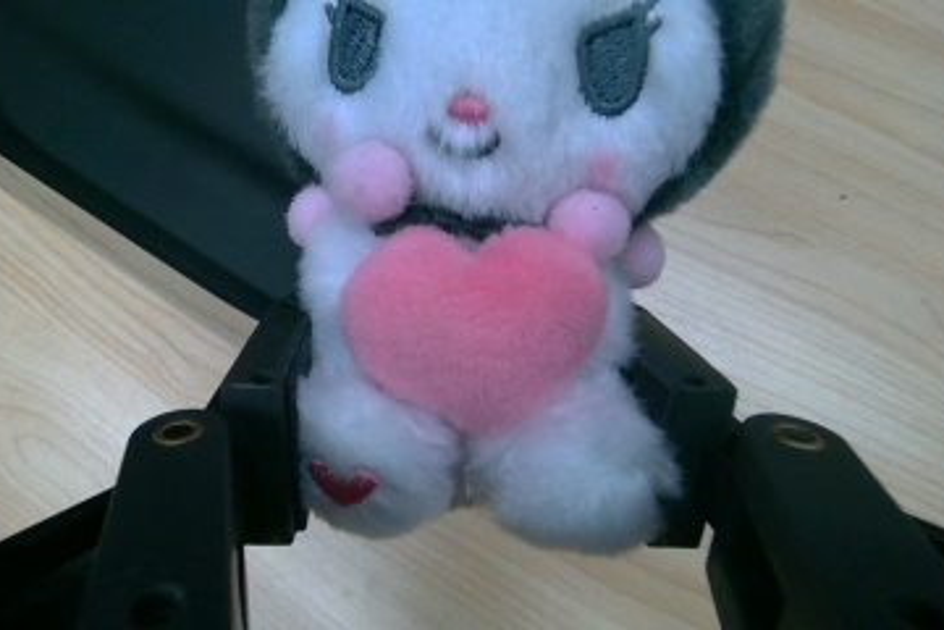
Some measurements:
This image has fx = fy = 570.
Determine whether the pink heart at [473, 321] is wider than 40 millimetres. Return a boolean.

false

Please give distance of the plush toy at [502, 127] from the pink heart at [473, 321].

The plush toy at [502, 127] and the pink heart at [473, 321] are 20 millimetres apart.

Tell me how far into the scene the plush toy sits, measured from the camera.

The plush toy appears at a camera distance of 58 millimetres.

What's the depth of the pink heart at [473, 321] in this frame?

In this image, the depth of the pink heart at [473, 321] is roughly 58 millimetres.

